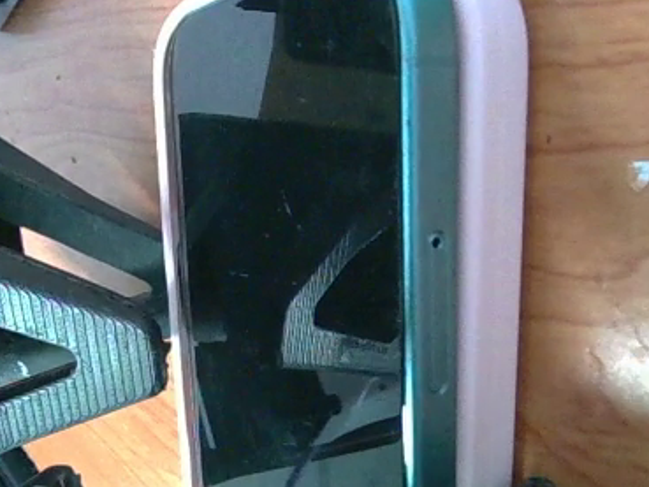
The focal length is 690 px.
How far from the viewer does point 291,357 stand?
4.03 inches

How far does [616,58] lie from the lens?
7.9cm

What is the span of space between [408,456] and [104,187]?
0.432 feet

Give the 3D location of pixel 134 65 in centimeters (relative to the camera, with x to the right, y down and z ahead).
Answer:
(-4.6, -4.3, 16.6)

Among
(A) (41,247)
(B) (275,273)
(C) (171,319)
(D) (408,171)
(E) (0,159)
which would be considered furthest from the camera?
(A) (41,247)

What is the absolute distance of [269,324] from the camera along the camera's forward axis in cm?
10.5

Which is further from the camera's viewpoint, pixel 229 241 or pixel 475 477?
pixel 229 241

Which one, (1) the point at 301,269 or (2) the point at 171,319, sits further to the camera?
(2) the point at 171,319

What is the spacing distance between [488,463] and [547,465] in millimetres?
11

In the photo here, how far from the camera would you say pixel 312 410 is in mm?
100

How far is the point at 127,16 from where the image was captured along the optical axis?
164 millimetres

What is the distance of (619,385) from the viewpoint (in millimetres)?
84

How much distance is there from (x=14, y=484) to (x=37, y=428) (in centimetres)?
21.9

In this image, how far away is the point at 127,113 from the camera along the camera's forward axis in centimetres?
17.1

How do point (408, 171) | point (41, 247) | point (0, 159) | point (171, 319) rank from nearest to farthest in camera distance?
point (408, 171)
point (171, 319)
point (0, 159)
point (41, 247)

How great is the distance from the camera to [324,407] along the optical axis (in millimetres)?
97

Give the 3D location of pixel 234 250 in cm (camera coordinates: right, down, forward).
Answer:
(-1.4, 0.1, 11.0)

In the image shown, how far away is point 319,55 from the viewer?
8.7 cm

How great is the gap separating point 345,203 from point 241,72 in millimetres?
28

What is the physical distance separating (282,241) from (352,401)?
25mm

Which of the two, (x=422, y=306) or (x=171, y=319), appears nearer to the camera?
(x=422, y=306)

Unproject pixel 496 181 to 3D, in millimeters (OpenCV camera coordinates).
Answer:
(20, -7, 82)

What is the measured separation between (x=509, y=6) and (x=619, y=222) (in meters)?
0.028
